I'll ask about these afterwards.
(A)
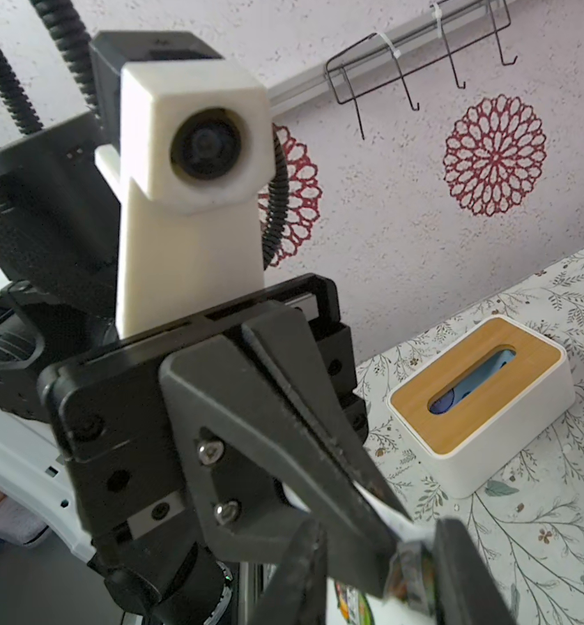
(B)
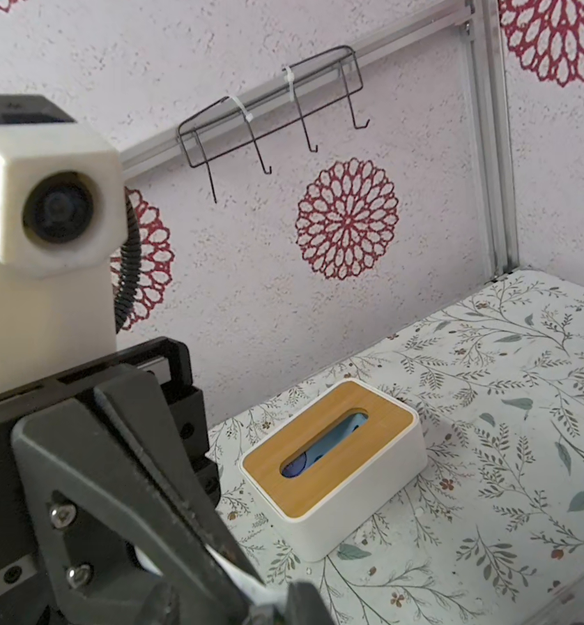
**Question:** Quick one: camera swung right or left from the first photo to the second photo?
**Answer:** Right

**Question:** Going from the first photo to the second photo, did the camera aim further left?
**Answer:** No

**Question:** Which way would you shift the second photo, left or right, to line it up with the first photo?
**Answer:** Right

